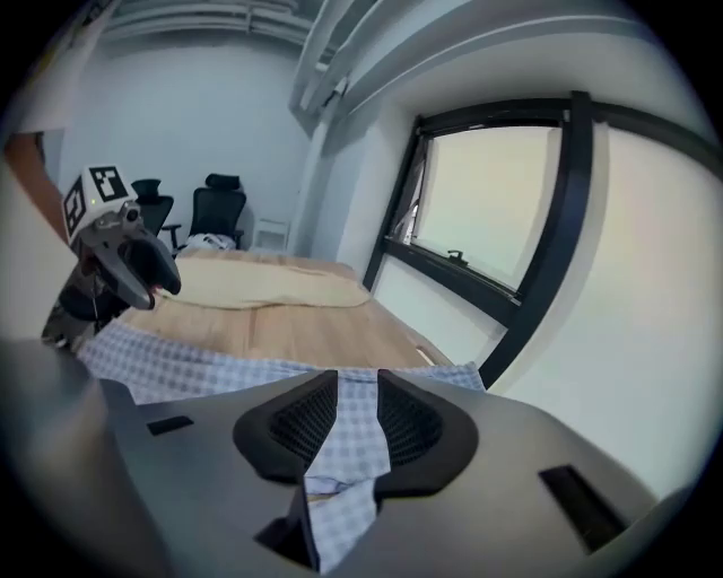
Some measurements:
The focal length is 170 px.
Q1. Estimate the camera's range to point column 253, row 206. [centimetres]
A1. 152 centimeters

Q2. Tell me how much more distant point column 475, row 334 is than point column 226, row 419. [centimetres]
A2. 57 centimeters

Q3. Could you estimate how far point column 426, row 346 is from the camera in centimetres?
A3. 44 centimeters

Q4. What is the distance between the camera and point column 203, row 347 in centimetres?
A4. 23 centimeters

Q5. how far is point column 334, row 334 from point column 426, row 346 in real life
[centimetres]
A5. 26 centimeters

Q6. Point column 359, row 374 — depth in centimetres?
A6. 30 centimeters

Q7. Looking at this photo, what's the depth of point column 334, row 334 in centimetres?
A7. 38 centimeters

